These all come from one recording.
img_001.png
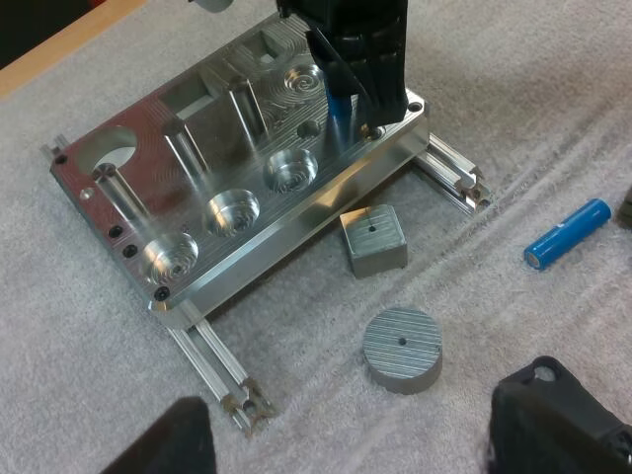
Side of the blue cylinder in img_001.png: right.
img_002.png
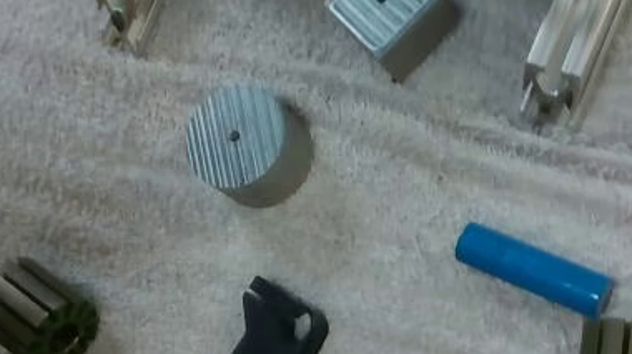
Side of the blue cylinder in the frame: right.
